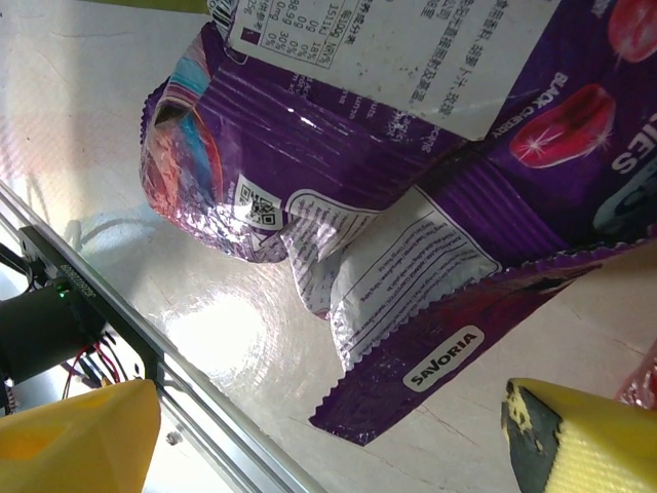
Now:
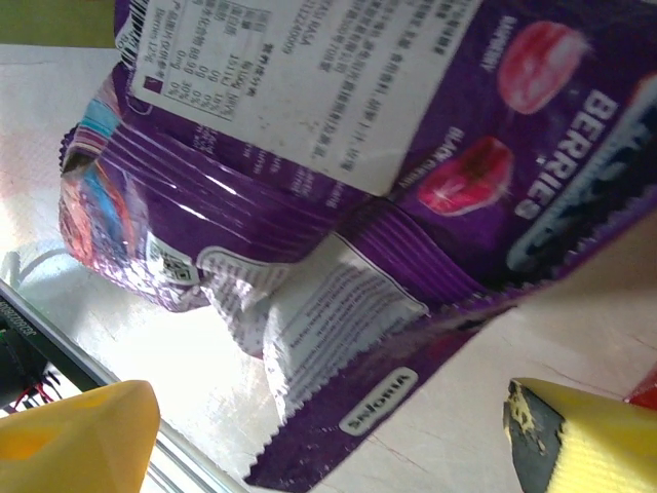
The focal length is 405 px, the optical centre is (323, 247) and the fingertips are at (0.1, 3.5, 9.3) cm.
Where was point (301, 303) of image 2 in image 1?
[374, 258]
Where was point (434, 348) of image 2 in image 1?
[506, 308]
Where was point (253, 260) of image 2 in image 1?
[342, 204]
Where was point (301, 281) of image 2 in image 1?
[376, 237]
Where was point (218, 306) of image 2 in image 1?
[295, 255]
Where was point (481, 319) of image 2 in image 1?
[562, 279]
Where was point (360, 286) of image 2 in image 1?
[434, 243]
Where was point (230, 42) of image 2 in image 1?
out of view
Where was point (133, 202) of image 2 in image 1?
[227, 147]
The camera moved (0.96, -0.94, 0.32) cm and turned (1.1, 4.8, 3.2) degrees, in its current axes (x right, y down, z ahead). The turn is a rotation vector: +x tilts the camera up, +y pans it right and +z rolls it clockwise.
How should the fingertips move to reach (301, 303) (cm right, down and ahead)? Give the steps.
In image 1: (374, 258)
Lens distortion: small
Without the rotation = (374, 258) rotated by (-1.1, -4.8, -3.2) degrees = (341, 264)
Disparity in x = 341 - 301 = 40 px
Pixels from centre = 341 - 323 = 18 px
Depth = (focal length * move right - pixels from centre * move ahead) / disparity = (405 * 0.96 - 18 * 0.32) / 40 = (388.8 - 5.76) / 40 = 383.04 / 40 = 9.6 cm
Right of the camera = (x - centre x) * depth / focal length = (301 - 323) * 9.6 / 405 = -0.5 cm
Down from the camera = (y - centre y) * depth / focal length = (303 - 247) * 9.6 / 405 = 1.3 cm
From the fingertips = (right, down, depth) - fingertips = (-0.5, 1.3, 9.6) - (0.1, 3.5, 9.3) = (-0.6, -2.2, 0.3) cm
Between the fingers? no
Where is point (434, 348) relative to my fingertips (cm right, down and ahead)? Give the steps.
In image 1: (506, 308)
Lens distortion: small
Without the rotation = (506, 308) rotated by (-1.1, -4.8, -3.2) degrees = (470, 305)
Disparity in y = 305 - 348 = -43 px
Pixels from centre = 305 - 247 = 58 px
Depth = (focal length * move down - pixels from centre * move ahead) / disparity = (405 * (-0.94) - 58 * 0.32) / (-43) = (-380.7 - 18.56) / (-43) = -399.26 / (-43) = 9.3 cm
Right of the camera = (x - centre x) * depth / focal length = (434 - 323) * 9.3 / 405 = 2.5 cm
Down from the camera = (y - centre y) * depth / focal length = (348 - 247) * 9.3 / 405 = 2.3 cm
From the fingertips = (right, down, depth) - fingertips = (2.5, 2.3, 9.3) - (0.1, 3.5, 9.3) = (2.4, -1.2, 0.0) cm
Between the fingers? maybe
